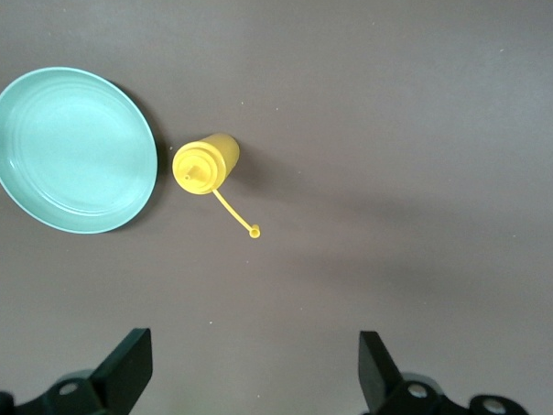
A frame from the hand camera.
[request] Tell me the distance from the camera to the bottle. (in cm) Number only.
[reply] 30.4
